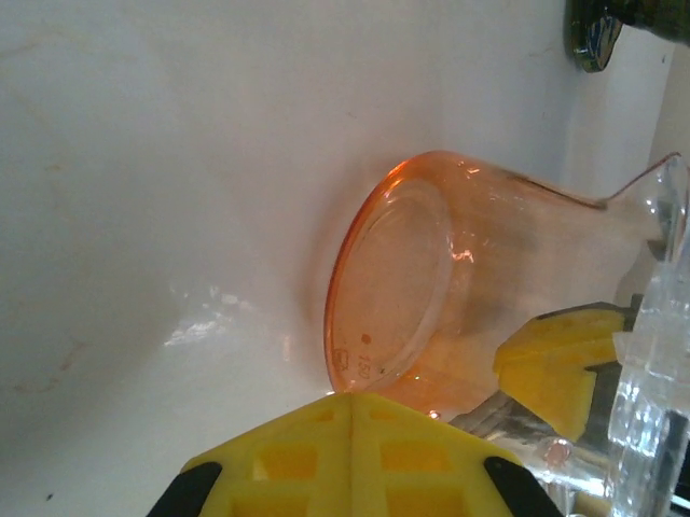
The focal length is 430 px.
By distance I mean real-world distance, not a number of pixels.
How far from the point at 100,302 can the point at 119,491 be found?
0.156 ft

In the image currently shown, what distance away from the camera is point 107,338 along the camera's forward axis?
0.09 metres

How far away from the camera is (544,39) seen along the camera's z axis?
22.8 centimetres

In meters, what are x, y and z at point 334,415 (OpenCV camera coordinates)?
(-0.002, 0.030, 0.080)

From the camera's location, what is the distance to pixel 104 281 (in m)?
0.09

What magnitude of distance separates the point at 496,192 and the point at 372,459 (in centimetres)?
17.7

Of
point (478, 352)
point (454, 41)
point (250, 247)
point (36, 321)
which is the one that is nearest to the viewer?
point (36, 321)

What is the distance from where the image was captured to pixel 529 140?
241 millimetres

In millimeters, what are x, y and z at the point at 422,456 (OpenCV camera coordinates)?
(13, 34, 72)

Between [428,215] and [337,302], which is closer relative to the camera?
[337,302]

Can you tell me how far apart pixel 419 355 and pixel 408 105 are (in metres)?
0.11

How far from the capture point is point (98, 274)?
85mm

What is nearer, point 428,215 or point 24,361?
point 24,361

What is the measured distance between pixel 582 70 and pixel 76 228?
322mm

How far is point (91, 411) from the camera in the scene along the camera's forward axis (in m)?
0.09

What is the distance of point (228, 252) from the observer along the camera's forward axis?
0.351ft

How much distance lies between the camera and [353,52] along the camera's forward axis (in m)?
0.12

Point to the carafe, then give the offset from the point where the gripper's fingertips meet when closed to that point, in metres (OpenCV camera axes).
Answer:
[421, 292], offset (0.031, -0.020, 0.090)
